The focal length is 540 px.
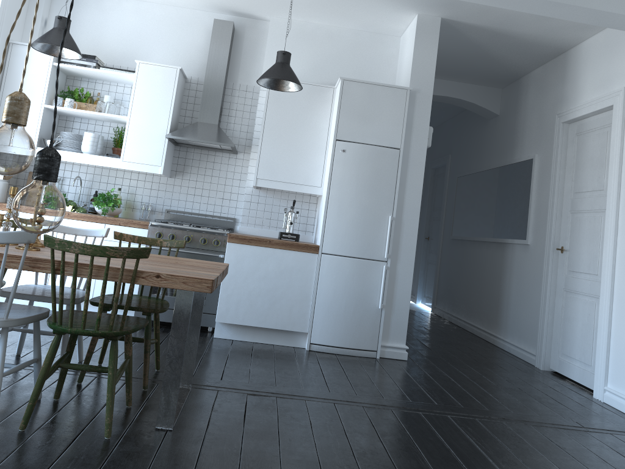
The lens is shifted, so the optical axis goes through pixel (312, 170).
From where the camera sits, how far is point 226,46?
5.37 meters

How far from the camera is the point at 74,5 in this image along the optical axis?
216 inches

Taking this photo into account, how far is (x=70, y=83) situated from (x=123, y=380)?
3371mm

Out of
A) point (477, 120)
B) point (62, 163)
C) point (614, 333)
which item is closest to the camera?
point (614, 333)

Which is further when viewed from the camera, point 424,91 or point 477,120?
point 477,120

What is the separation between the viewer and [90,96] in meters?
5.36

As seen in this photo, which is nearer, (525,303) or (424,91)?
(424,91)

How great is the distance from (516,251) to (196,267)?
411cm

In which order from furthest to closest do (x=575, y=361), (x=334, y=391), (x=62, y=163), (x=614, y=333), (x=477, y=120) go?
(x=477, y=120) → (x=62, y=163) → (x=575, y=361) → (x=614, y=333) → (x=334, y=391)

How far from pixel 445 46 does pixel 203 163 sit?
9.22 feet

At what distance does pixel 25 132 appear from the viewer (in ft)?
2.77

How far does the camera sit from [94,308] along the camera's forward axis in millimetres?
4787

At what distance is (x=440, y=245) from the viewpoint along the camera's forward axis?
8.33 metres

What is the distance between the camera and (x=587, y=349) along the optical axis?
4.48 meters

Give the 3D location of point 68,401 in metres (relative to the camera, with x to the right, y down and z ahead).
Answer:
(-1.21, 1.15, 2.67)

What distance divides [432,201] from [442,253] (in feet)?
4.27

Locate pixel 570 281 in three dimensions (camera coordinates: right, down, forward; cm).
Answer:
(233, 101, 486)

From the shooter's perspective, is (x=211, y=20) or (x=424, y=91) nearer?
(x=424, y=91)

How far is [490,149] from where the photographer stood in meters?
6.97

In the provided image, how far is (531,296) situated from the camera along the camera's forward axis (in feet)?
17.7

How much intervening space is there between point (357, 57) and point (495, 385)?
10.8 feet

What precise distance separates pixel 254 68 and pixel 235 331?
8.66ft

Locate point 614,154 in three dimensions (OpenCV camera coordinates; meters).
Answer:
(2.45, -0.13, 4.35)
